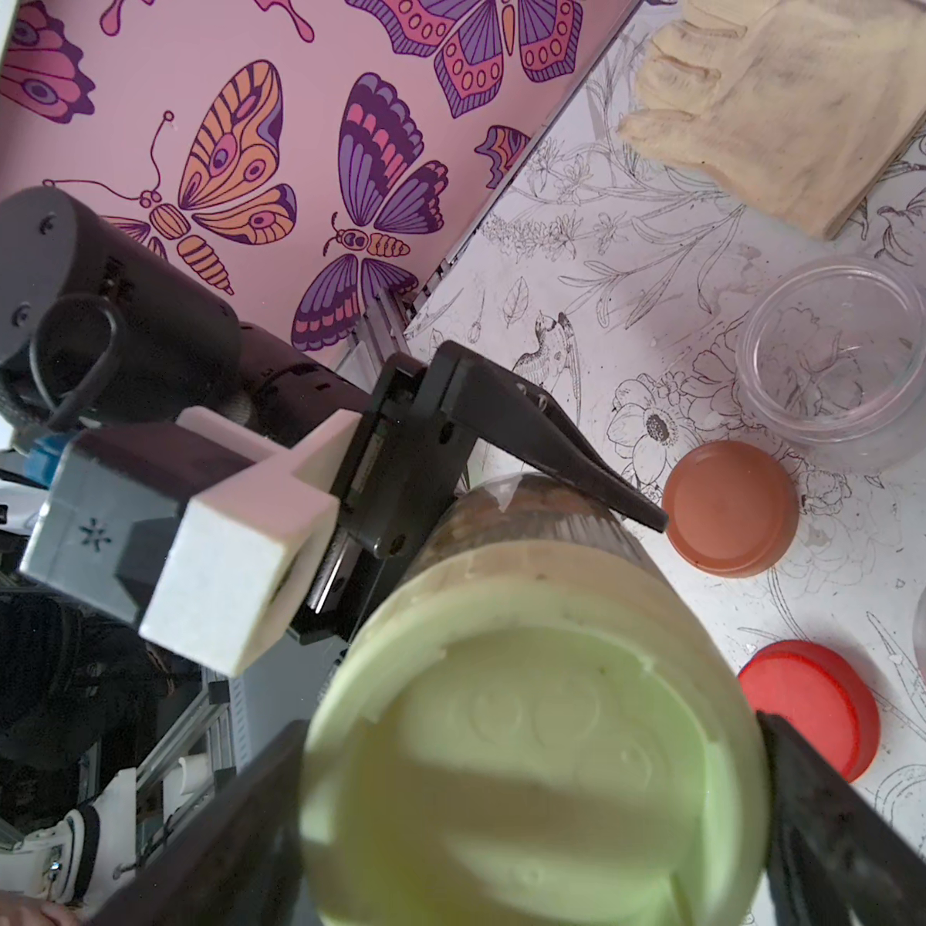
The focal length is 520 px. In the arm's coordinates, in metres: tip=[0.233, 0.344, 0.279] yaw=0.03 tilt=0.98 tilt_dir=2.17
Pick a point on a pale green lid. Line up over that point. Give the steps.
Pale green lid: pixel (525, 762)
Going straight down, the gripper lands at: (536, 751)
Gap right in the image ≈ 0.007 m, ignoring height (the point only appears left of the landing spot because of the viewpoint)
Gap up in the image ≈ 0.001 m
Image right, in the arm's axes = (cos(yaw), sin(yaw)) = (cos(0.03), sin(0.03)) = (1.000, 0.030)
Image up, in the arm's axes = (-sin(yaw), cos(yaw)) = (-0.030, 1.000)
Move = gap right × image right + gap up × image up = 0.007 × (1.000, 0.030) + 0.001 × (-0.030, 1.000) = (0.007, 0.001) m
Target = tip + move = (0.233, 0.344) + (0.007, 0.001) = (0.240, 0.345) m
Length of the move = √(0.007² + 0.001²) = 0.007 m
Already lined up (within 0.02 m)? 0.007 < 0.02, so yes
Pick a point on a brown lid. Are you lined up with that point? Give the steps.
Brown lid: pixel (730, 508)
Going straight down, the gripper lands at: (536, 751)
Gap right in the image ≈ -0.041 m, ignoring height (the point only appears right of the landing spot because of the viewpoint)
Gap up in the image ≈ 0.090 m
Image right, in the arm's axes = (cos(yaw), sin(yaw)) = (cos(0.03), sin(0.03)) = (1.000, 0.030)
Image up, in the arm's axes = (-sin(yaw), cos(yaw)) = (-0.030, 1.000)
Move = gap right × image right + gap up × image up = -0.041 × (1.000, 0.030) + 0.090 × (-0.030, 1.000) = (-0.044, 0.089) m
Target = tip + move = (0.233, 0.344) + (-0.044, 0.089) = (0.189, 0.433) m
Length of the move = √((-0.044)² + 0.089²) = 0.099 m
Lined up (within 0.02 m)? 0.099 ≥ 0.02, so no
